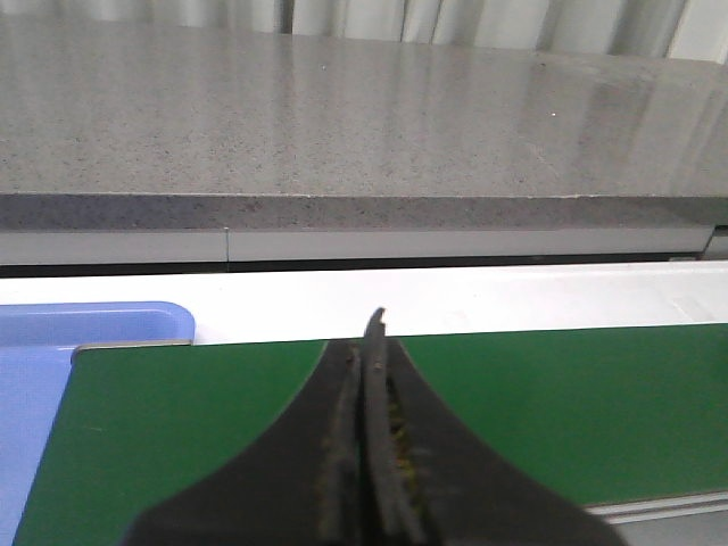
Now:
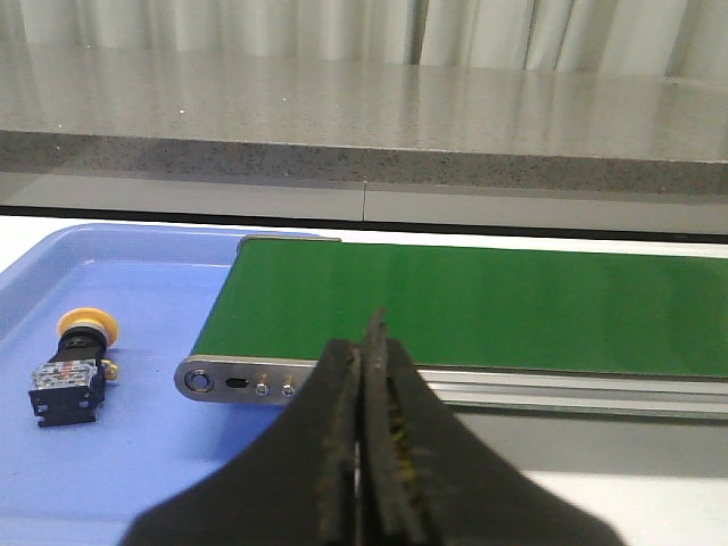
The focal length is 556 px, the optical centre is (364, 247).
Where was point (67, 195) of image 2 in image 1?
out of view
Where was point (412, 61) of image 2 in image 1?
[284, 29]
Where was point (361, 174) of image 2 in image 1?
[220, 221]
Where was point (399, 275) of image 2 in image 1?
[252, 394]
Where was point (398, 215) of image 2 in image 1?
[265, 254]
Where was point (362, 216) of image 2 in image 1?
[226, 257]
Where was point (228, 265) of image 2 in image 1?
[69, 347]
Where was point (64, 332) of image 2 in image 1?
out of view
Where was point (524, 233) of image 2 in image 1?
[394, 264]
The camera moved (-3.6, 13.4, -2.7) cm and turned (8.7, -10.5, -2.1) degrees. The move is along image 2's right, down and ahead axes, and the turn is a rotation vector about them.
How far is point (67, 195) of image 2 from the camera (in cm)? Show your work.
Same point in image 1: out of view, so can't triangulate
Depth by eye ≈ 61.1 cm
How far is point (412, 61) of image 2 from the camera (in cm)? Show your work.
Same point in image 1: (284, 29)
Lens distortion: small
Without the rotation = (284, 29) rotated by (-8.7, 10.5, 2.1) degrees = (394, 122)
Disparity in y = 122 - 61 = 61 px
Pixels from centre = 122 - 247 = -125 px
Depth = (focal length × move down - pixels from centre × move ahead) / disparity = (556 × 13.4 - (-125) × (-2.7)) / 61 = (7450.4 - 337.5) / 61 = 7112.9 / 61 = 116.6 cm
